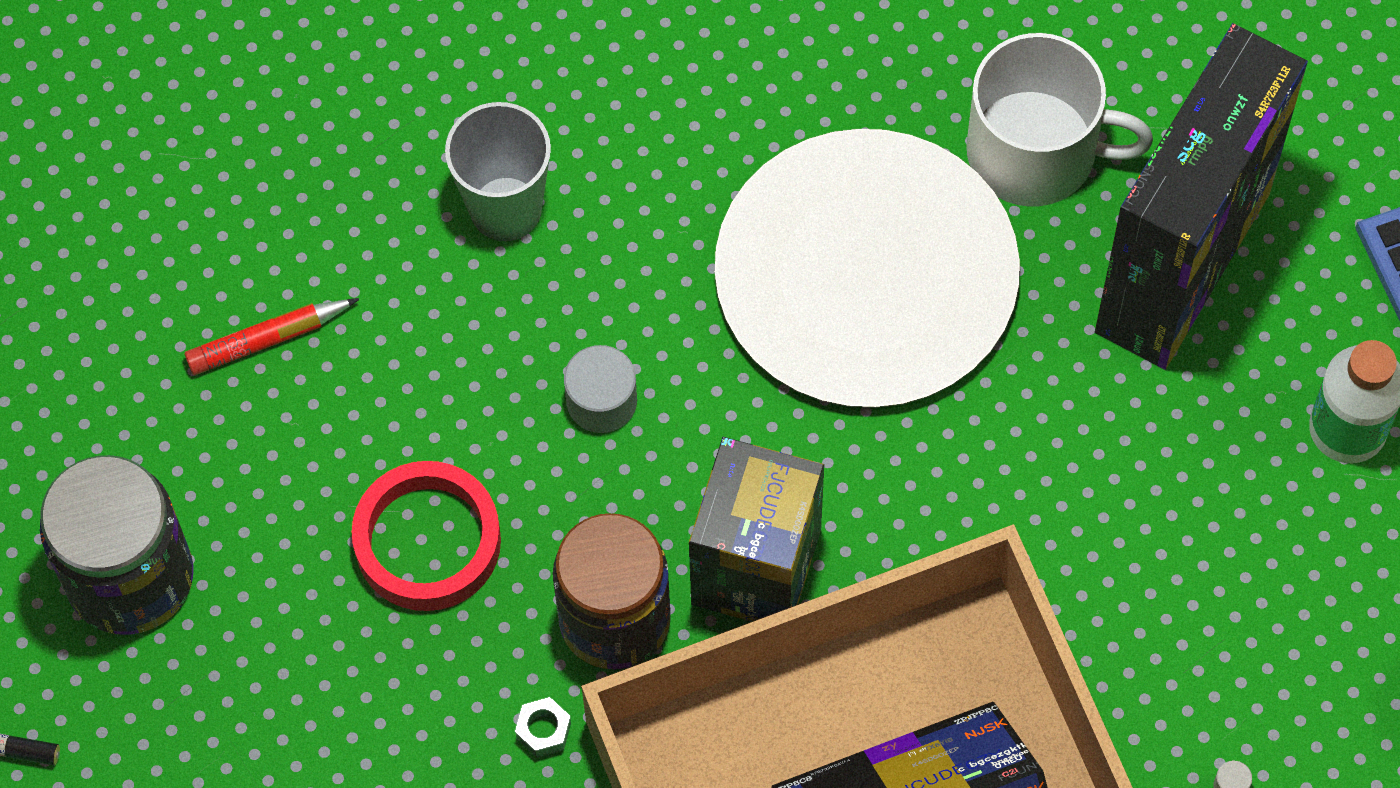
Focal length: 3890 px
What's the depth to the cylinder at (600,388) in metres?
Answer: Around 2.60 m.
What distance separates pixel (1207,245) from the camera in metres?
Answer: Around 2.51 m.
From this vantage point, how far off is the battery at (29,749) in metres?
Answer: Around 2.54 m.
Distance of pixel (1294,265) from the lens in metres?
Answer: Around 2.68 m.
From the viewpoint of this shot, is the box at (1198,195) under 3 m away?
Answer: Yep.
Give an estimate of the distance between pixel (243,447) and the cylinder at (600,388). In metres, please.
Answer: Around 0.25 m.
